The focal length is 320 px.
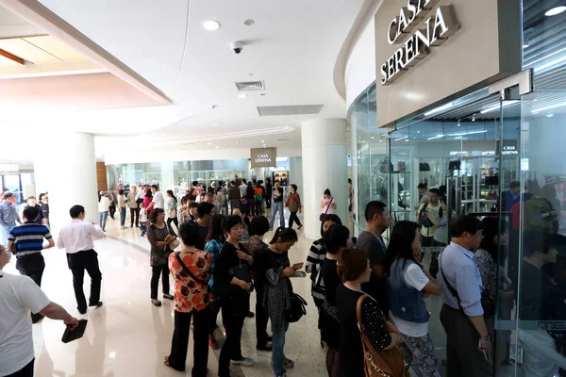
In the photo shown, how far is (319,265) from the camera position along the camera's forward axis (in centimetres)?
319

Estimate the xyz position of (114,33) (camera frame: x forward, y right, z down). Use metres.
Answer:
(3.84, -2.00, -1.84)

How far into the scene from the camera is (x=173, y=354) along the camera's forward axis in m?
3.49

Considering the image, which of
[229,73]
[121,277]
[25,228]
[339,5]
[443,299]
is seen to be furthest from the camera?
[121,277]

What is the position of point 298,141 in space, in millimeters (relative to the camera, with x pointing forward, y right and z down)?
(18141, 875, -2624)

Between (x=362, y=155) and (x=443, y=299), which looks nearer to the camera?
(x=443, y=299)

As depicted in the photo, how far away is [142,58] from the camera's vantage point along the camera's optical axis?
4695 millimetres

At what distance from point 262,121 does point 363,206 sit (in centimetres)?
629

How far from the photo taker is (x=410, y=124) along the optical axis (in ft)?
11.2

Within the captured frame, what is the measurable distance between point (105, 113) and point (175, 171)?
13.8 meters

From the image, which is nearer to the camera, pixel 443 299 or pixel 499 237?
pixel 499 237

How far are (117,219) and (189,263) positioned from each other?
54.2ft

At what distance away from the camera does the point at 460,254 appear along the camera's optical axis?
2287 mm

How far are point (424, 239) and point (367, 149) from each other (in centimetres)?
166

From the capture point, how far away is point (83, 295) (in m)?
5.08

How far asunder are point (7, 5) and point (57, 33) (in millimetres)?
608

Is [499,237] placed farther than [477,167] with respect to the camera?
No

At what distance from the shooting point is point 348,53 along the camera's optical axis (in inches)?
193

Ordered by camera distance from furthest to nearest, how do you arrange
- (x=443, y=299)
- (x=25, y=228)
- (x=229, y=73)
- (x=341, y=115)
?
(x=341, y=115), (x=229, y=73), (x=25, y=228), (x=443, y=299)

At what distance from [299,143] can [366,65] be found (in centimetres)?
1514

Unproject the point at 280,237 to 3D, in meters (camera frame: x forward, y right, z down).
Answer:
(3.10, -0.02, 0.48)

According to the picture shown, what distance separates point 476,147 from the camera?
3.70 m

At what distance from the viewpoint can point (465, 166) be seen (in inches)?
151
